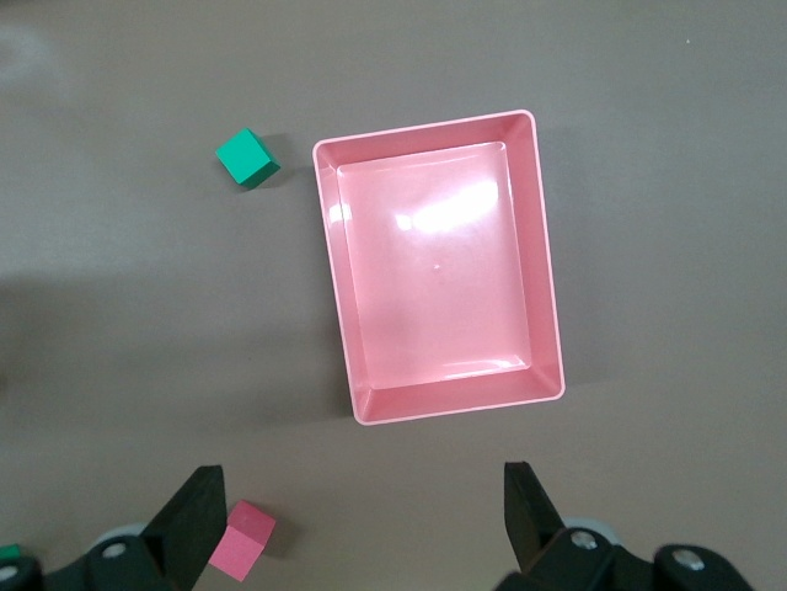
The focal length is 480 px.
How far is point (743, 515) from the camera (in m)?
0.643
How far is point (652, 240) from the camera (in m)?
0.607
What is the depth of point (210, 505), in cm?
13.9
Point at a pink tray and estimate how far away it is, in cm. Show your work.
Location: (550, 307)
Edge pixels: (422, 126), (464, 411)
Size in pixels = √((464 - 422)² + (411 - 126)²) = 288 px
Actual size ≈ 32.0 cm
Depth = focal length · actual size / size in pixels = 480 · 32.0 / 288 = 53.3 cm
